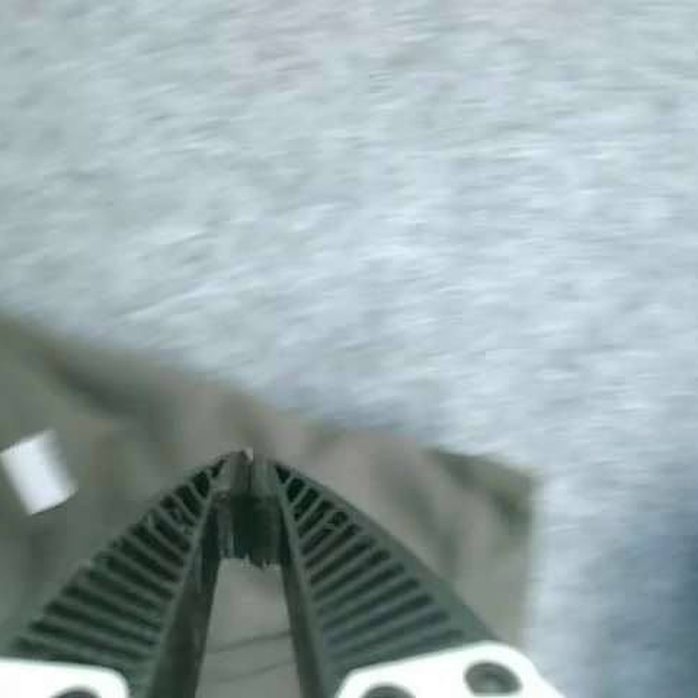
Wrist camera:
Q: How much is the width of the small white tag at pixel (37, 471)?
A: 1.4cm
